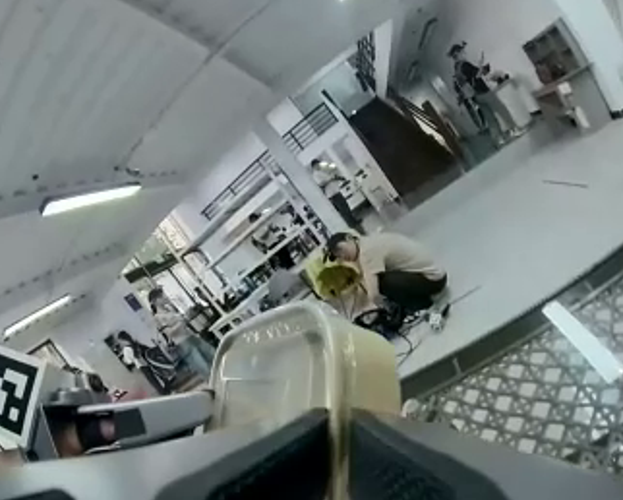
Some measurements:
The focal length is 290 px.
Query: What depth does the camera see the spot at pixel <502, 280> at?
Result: 1.60 metres
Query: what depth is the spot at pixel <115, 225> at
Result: 4.12 metres
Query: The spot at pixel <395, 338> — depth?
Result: 1.89 metres
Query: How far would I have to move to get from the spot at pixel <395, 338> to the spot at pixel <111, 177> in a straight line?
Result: 3.43 metres
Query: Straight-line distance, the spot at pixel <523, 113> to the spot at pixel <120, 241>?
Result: 6.84 metres
